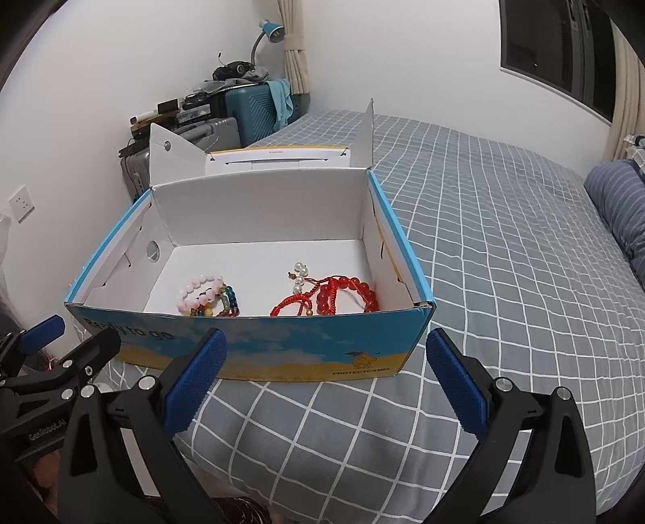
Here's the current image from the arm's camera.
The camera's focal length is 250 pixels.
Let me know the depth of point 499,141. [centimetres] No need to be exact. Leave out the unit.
87

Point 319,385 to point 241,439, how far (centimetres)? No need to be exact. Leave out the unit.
9

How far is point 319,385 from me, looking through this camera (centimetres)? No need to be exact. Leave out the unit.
22

